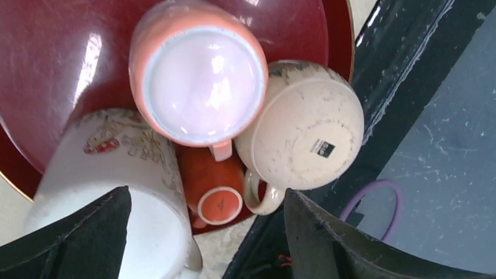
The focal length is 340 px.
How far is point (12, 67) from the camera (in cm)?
24.7
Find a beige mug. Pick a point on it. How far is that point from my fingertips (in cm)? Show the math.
Where the fingertips would meet: at (206, 194), depth ≈ 14.8 cm
Beige mug: at (303, 132), depth ≈ 22.6 cm
Ahead = object depth - fingertip depth = 22.6 - 14.8 = 7.8 cm
Right of the fingertips ≈ 6.0 cm
Down from the fingertips ≈ -2.9 cm
Total distance = sqrt(ahead^2 + right^2 + down^2) = sqrt(7.8^2 + 6.0^2 + (-2.9)^2) = 10.3 cm
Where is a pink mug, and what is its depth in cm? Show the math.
Location: (199, 73)
Edge pixels: (164, 135), (226, 12)
Apparent size = sqrt((226 - 164)^2 + (135 - 12)^2) = 138 px
Real size ≈ 7.8 cm
Distance from the camera = focal length * real size / apparent size = 340 * 7.8 / 138 = 19.2 cm
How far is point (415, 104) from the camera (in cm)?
34.5
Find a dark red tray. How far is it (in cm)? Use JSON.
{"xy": [43, 41], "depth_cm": 24.5}
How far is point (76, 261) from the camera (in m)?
0.09
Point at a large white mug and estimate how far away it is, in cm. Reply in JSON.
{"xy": [123, 151], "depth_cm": 21.5}
